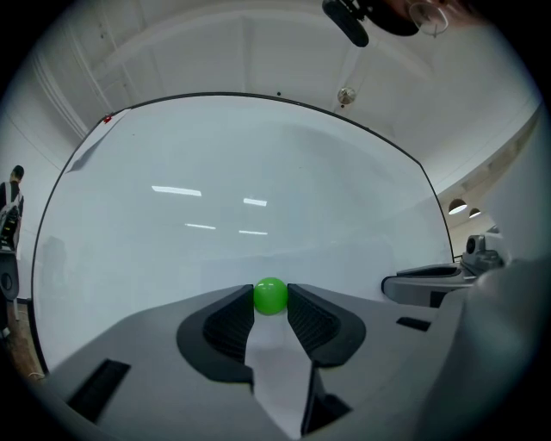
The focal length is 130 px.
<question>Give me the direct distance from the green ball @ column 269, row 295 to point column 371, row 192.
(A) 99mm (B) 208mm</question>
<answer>(B) 208mm</answer>
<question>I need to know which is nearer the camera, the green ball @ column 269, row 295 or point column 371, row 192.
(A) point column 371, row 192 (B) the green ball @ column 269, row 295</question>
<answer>(B) the green ball @ column 269, row 295</answer>
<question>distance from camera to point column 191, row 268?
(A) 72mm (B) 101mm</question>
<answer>(B) 101mm</answer>
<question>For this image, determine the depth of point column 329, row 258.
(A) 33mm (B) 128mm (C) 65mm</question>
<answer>(B) 128mm</answer>
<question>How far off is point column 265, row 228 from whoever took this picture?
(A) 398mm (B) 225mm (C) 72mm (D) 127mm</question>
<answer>(D) 127mm</answer>
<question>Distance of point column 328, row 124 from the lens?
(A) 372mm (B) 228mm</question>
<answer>(B) 228mm</answer>
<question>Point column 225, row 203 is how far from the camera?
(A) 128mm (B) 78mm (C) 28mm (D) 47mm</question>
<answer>(A) 128mm</answer>
